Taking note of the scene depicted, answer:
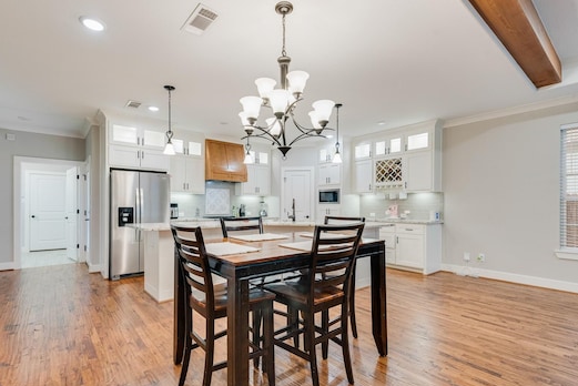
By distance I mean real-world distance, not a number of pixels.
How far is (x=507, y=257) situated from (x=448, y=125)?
228 cm

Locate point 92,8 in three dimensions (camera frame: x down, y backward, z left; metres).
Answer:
(-1.33, -2.17, 1.42)

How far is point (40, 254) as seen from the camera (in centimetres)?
699

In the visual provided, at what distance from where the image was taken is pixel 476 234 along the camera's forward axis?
197 inches

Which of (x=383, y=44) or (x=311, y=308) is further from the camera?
(x=383, y=44)

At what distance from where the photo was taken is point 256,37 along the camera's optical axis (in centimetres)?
258

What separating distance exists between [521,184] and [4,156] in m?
8.32

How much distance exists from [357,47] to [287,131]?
315 centimetres

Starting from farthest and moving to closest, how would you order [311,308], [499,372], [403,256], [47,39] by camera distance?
[403,256]
[47,39]
[499,372]
[311,308]

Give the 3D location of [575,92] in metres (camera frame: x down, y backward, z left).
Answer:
(-1.25, -4.05, -3.58)

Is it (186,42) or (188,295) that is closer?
(188,295)

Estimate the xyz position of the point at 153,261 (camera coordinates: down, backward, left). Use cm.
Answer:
(85, -370, 169)

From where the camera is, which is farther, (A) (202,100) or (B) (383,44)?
(A) (202,100)

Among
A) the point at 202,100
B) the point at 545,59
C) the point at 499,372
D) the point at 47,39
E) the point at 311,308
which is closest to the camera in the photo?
the point at 311,308

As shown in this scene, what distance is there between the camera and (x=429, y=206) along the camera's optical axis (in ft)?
18.2

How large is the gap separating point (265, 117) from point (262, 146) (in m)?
2.24

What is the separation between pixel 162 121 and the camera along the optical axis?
5.13 metres

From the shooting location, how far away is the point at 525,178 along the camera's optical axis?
4562mm

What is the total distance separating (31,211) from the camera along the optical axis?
24.5 ft

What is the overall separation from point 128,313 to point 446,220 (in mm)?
5025

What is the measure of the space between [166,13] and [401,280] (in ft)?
14.5

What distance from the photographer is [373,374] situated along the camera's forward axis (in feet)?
6.83

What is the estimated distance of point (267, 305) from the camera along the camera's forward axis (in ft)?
5.96
